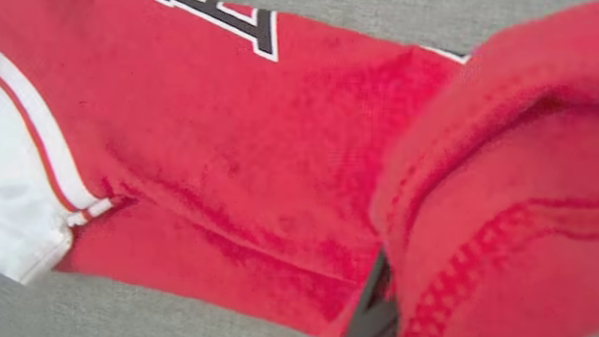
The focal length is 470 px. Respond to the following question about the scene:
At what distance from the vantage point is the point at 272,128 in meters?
0.211

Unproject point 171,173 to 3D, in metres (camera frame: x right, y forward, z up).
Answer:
(-0.052, 0.220, -0.003)

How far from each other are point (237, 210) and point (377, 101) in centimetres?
7.3

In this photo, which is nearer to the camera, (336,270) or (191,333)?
(336,270)

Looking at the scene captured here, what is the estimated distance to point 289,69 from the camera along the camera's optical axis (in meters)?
0.212

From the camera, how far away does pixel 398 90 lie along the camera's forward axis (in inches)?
7.44

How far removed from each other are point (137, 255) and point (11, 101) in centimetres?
9.8

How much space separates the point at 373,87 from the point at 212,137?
0.074m

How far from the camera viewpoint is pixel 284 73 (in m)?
0.213

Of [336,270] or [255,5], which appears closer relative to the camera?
[336,270]

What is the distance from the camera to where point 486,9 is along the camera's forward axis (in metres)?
0.187

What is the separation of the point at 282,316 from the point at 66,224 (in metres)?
0.110

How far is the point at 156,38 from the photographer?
0.242m

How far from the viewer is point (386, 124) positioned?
0.622ft

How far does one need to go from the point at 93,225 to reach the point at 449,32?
0.183m

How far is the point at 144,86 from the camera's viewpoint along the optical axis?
0.239m

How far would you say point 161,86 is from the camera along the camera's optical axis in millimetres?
236

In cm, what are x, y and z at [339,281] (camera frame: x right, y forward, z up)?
(1.6, 18.9, -4.5)

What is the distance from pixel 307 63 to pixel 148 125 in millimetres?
77

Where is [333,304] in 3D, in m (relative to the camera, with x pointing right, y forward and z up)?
(0.013, 0.192, -0.055)
